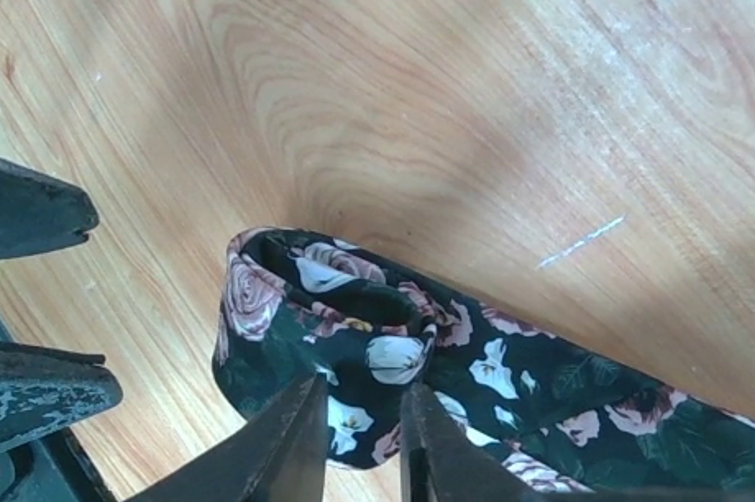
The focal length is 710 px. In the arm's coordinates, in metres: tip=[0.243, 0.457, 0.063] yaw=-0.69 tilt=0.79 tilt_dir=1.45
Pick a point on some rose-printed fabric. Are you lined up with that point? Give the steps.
Rose-printed fabric: at (591, 428)
Where the gripper would land if it went straight down: (362, 389)
Offset right in the picture ≈ 0.041 m
Offset up in the picture ≈ -0.013 m
Picture right, in the arm's axes = (cos(yaw), sin(yaw)) = (cos(-0.69), sin(-0.69)) = (0.771, -0.637)
Picture up, in the arm's axes = (-sin(yaw), cos(yaw)) = (0.637, 0.771)
Move = offset right × picture right + offset up × picture up = 0.041 × (0.771, -0.637) + (-0.013) × (0.637, 0.771) = (0.023, -0.036) m
Target = tip + move = (0.243, 0.457) + (0.023, -0.036) = (0.266, 0.421) m
Distance to move = √(0.023² + (-0.036)²) = 0.043 m
Lined up (within 0.02 m)? 0.043 ≥ 0.02, so no
